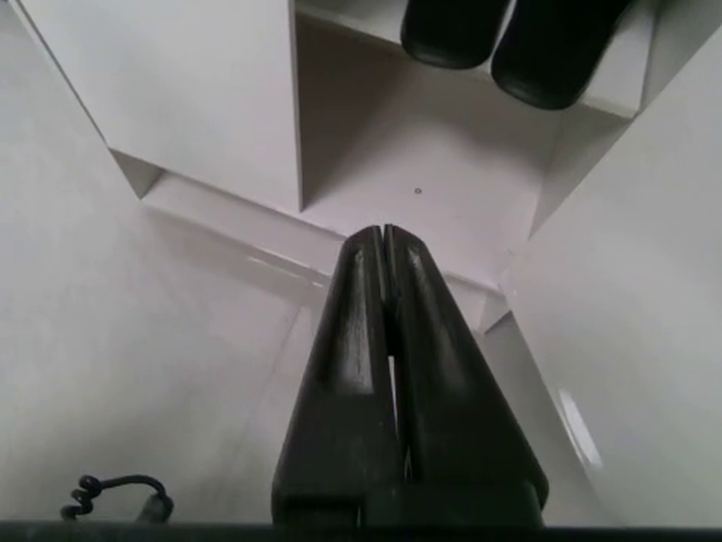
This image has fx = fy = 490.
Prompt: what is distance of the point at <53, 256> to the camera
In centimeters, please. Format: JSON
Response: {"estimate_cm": 75.4}

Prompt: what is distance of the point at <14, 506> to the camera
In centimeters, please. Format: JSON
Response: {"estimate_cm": 61.7}

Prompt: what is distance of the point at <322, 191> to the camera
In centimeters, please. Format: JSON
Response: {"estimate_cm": 64.3}

